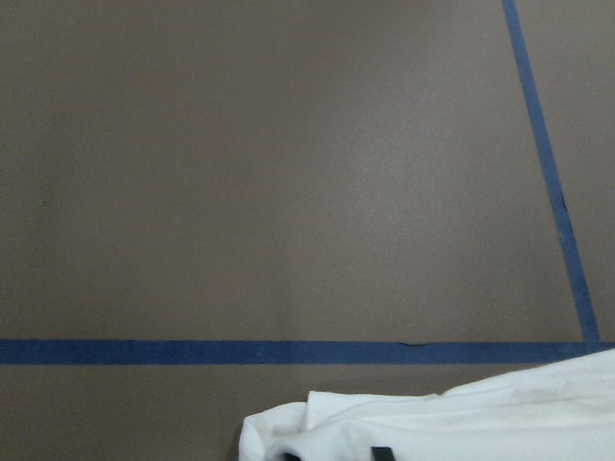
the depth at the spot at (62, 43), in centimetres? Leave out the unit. 23
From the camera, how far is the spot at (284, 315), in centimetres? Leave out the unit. 20
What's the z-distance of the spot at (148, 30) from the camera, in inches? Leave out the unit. 10
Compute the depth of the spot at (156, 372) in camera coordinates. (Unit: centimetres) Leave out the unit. 18
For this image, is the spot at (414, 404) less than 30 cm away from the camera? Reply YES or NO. YES
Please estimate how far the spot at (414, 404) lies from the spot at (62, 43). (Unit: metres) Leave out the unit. 0.25
